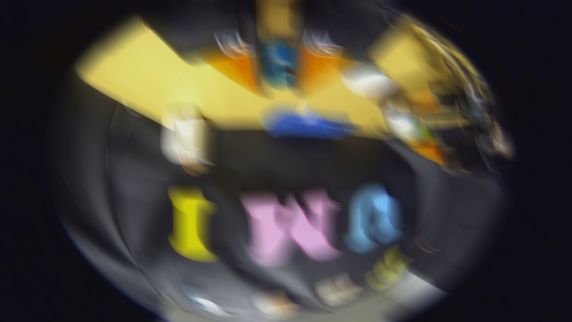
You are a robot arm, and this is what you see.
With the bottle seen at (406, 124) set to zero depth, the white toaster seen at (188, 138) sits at 165 millimetres.
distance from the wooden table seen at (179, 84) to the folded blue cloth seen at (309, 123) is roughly 492 millimetres
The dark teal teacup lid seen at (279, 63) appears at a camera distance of 98 millimetres.
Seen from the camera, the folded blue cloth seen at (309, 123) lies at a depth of 606 millimetres.
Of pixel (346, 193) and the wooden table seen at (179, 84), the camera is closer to the wooden table seen at (179, 84).
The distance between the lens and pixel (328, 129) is 714 millimetres.
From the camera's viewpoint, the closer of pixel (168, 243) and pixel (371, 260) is pixel (168, 243).
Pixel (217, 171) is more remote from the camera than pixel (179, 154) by 206 millimetres.
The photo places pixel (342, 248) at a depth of 623 millimetres.
